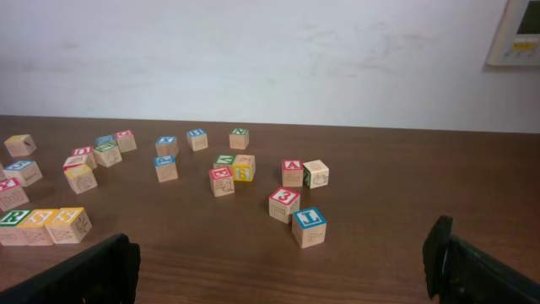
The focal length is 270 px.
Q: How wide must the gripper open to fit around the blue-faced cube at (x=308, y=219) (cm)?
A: Approximately 4.3cm.
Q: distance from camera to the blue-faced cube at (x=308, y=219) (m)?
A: Close to 0.315m.
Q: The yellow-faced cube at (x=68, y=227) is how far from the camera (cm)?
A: Its depth is about 31.4cm.
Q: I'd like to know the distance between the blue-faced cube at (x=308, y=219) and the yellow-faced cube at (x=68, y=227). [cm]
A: 27.7cm or so.
